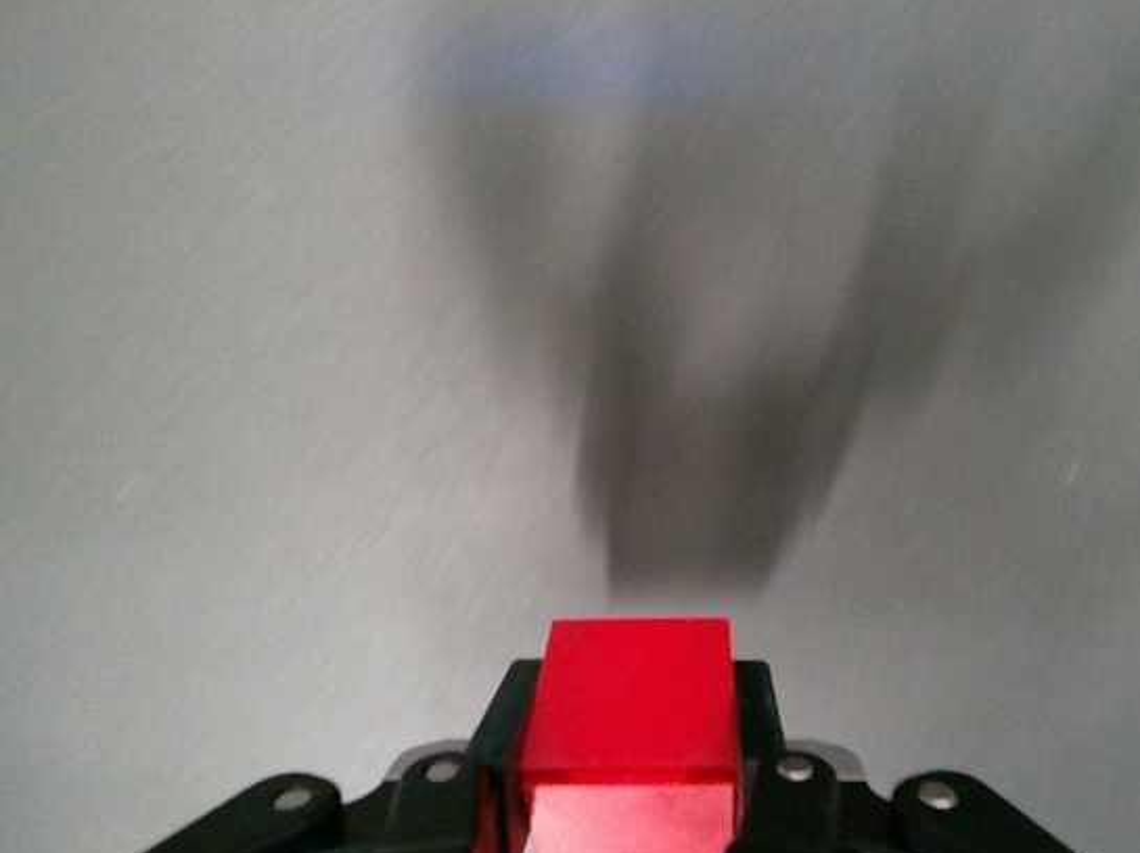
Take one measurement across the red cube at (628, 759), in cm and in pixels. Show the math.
Actual size ≈ 3.4 cm
Edge pixels: (521, 759), (739, 759)
Size in the image = 739 − 521 = 218 px
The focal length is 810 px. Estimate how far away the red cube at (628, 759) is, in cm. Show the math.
Depth = focal length × actual size ÷ size in the image = 810 × 3.4 ÷ 218 = 12.6 cm
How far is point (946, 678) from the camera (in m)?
0.199
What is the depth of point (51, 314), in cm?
14.4
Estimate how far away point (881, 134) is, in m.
0.137
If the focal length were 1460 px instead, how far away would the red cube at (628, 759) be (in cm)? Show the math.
Depth = focal length × actual size ÷ size in the image = 1460 × 3.4 ÷ 218 = 22.8 cm
